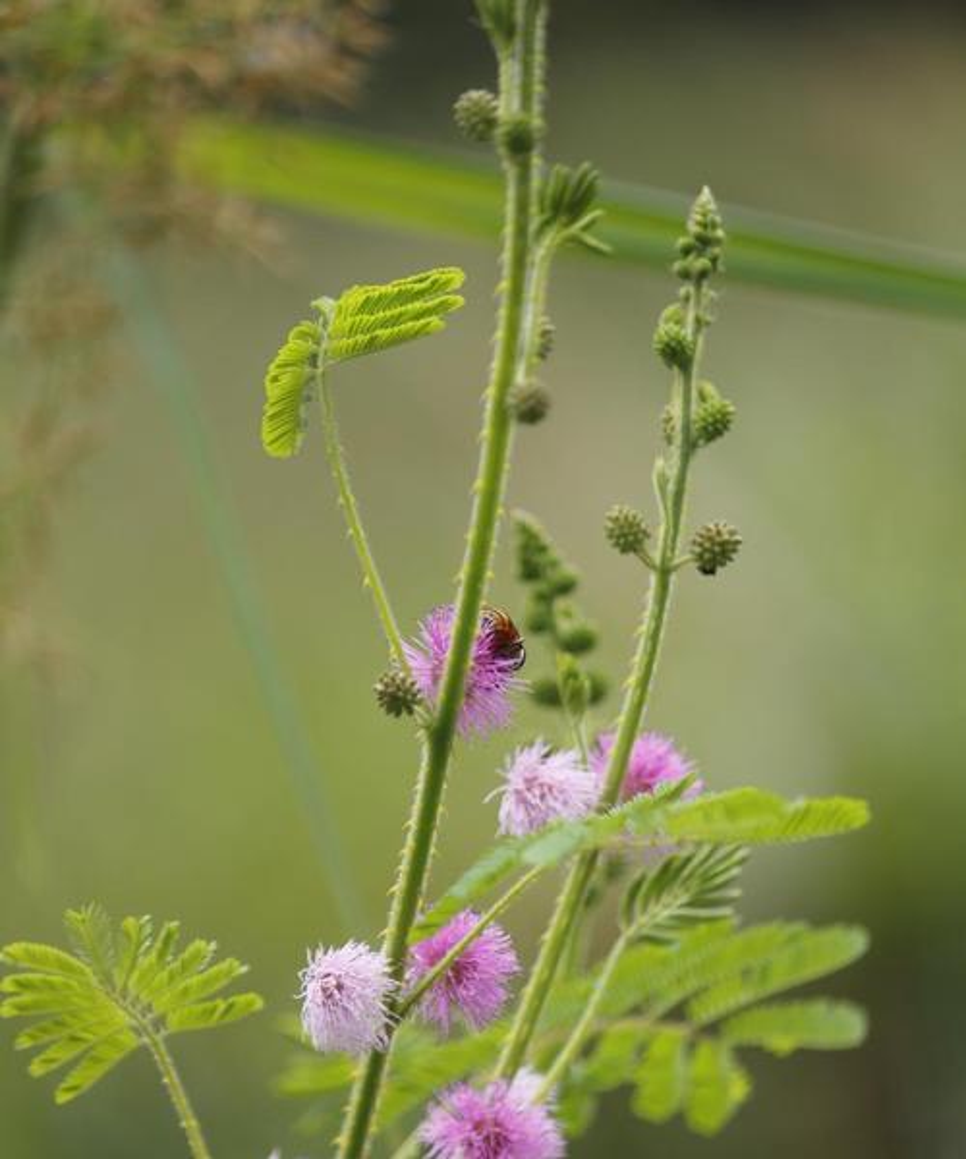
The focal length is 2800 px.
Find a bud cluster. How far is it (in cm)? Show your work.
Position in the image: (555, 613)
Opposite edges: (524, 512), (572, 707)
Size in the image = √((572 - 524)² + (707 - 512)²) = 201 px
Physical size ≈ 3.0 cm
Depth = focal length × physical size / size in the image = 2800 × 3.0 / 201 = 41.8 cm
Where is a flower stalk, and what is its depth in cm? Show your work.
Position in the image: (630, 707)
Opposite edges: (509, 1073), (700, 284)
Size in the image = √((700 - 509)² + (1073 - 284)²) = 812 px
Physical size ≈ 10.9 cm
Depth = focal length × physical size / size in the image = 2800 × 10.9 / 812 = 37.6 cm
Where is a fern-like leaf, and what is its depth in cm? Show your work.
Position in the image: (764, 818)
Opposite edges: (667, 819), (868, 816)
Size in the image = √((868 - 667)² + (819 - 816)²) = 201 px
Physical size ≈ 2.6 cm
Depth = focal length × physical size / size in the image = 2800 × 2.6 / 201 = 36.2 cm
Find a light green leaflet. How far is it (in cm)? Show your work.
Position in the image: (348, 340)
Opposite edges: (261, 424), (451, 267)
Size in the image = √((451 - 261)² + (424 - 267)²) = 246 px
Physical size ≈ 3.4 cm
Depth = focal length × physical size / size in the image = 2800 × 3.4 / 246 = 38.7 cm
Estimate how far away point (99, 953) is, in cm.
37.6
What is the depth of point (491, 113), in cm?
35.9
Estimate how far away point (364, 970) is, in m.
0.350
